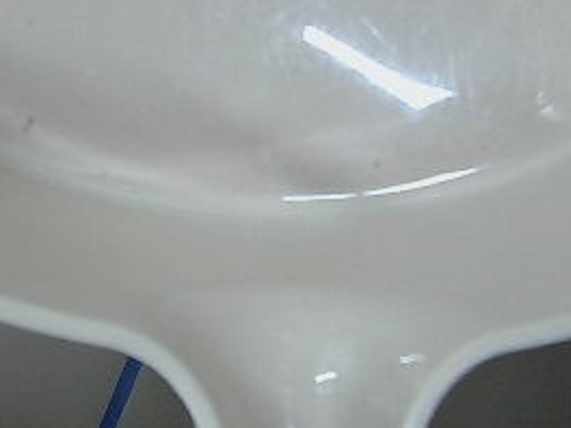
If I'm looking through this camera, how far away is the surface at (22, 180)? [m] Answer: 0.175 m
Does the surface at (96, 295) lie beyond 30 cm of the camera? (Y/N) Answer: N
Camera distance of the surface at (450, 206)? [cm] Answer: 17.5 cm
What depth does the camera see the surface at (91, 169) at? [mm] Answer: 179 mm
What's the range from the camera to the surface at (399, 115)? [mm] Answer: 180 mm
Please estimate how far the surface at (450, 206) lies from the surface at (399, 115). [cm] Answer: 1.9 cm
